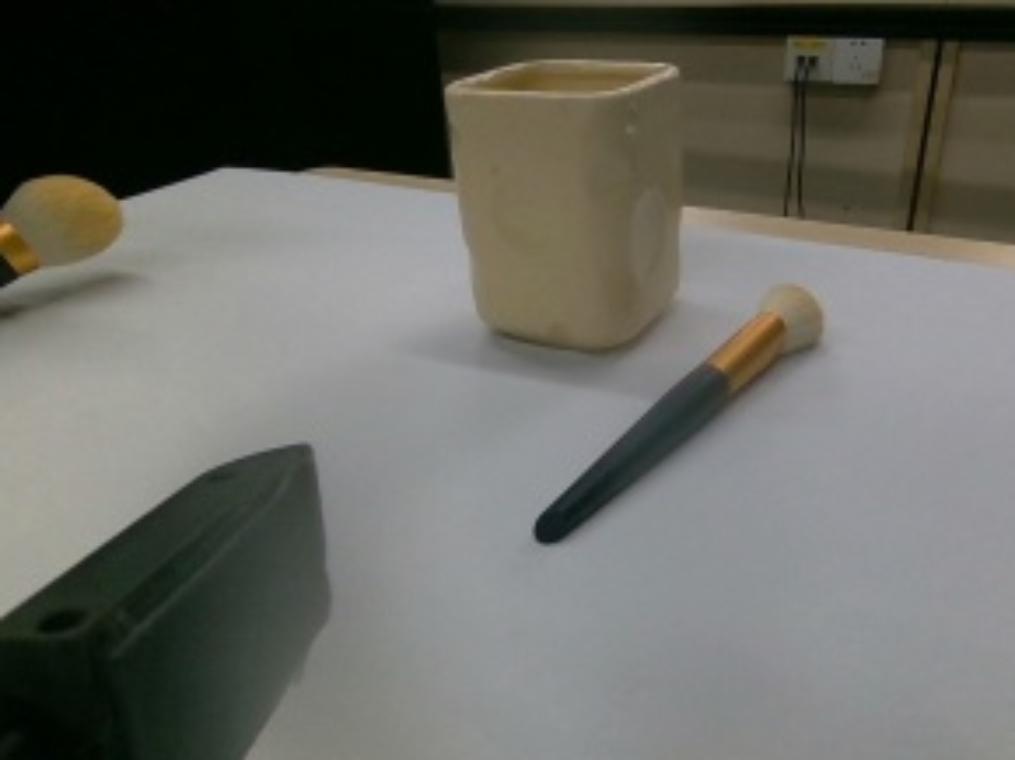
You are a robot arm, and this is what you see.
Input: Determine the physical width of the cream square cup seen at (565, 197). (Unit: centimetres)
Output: 9.6cm.
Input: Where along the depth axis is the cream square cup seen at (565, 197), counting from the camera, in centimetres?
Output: 29.6cm.
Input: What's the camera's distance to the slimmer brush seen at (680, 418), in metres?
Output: 0.272m.
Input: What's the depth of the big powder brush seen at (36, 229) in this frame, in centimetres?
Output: 40.4cm.
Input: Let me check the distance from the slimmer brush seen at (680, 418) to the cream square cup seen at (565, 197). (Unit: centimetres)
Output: 9.9cm.
